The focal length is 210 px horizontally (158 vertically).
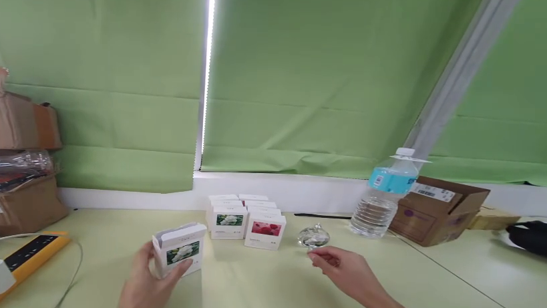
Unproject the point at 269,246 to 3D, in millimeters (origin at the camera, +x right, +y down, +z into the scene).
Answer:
(-9, 282, 460)

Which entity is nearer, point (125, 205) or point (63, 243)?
point (63, 243)

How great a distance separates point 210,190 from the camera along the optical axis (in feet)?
1.880

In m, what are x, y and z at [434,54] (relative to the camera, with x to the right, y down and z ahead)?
(0.421, -0.348, 0.725)

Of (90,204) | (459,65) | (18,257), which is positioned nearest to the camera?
(18,257)

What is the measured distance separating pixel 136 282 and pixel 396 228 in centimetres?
68.3

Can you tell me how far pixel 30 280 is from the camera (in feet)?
0.821

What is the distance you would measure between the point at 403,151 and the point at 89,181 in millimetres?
810

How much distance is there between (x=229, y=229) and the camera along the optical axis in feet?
1.526

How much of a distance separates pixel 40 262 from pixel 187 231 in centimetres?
30.1

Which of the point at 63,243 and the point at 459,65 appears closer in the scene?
the point at 63,243

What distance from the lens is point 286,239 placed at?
54.2cm

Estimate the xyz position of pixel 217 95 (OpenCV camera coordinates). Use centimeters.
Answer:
(-16.8, -22.1, 61.6)

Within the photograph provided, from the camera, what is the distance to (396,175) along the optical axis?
55.8cm

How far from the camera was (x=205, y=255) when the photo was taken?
1.332 ft

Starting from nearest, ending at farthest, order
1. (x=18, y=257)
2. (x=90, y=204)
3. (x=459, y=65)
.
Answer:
(x=18, y=257), (x=90, y=204), (x=459, y=65)

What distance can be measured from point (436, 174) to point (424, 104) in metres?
0.380

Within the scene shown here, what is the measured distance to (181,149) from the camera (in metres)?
0.519

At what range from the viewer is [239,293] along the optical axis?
32.6 centimetres

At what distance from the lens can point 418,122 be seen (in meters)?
0.788

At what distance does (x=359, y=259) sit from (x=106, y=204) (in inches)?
25.07

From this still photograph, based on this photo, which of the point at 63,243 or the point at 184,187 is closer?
the point at 63,243

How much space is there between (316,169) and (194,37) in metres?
0.601
